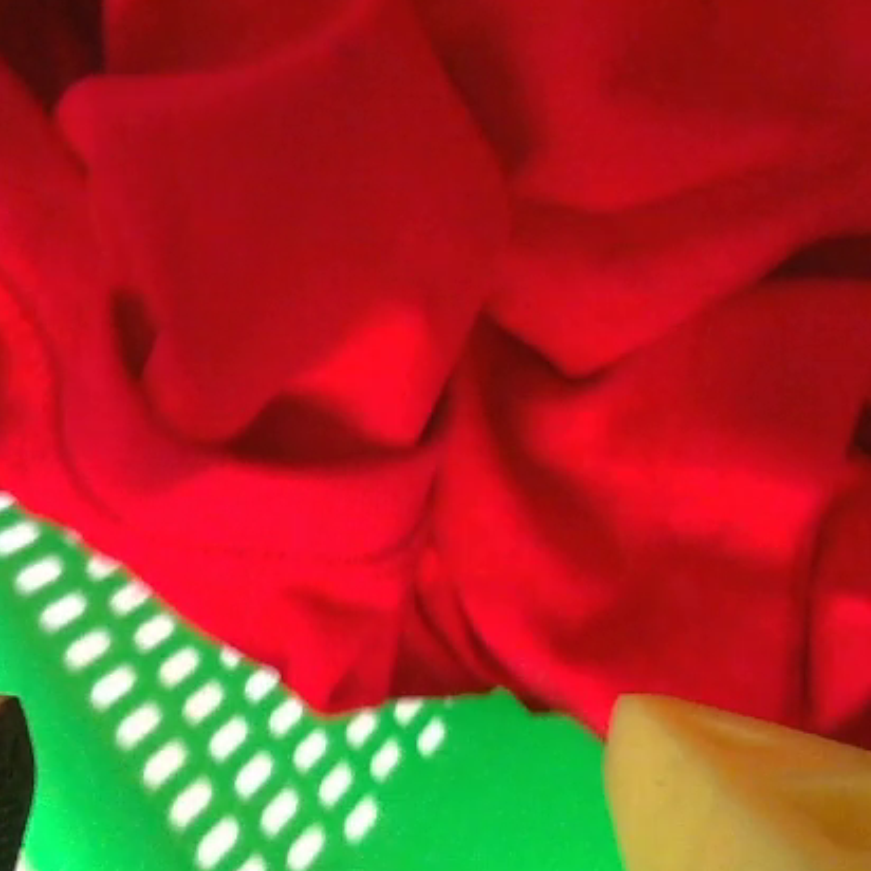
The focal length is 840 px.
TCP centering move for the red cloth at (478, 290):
19mm right / 44mm up
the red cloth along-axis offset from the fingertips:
26mm
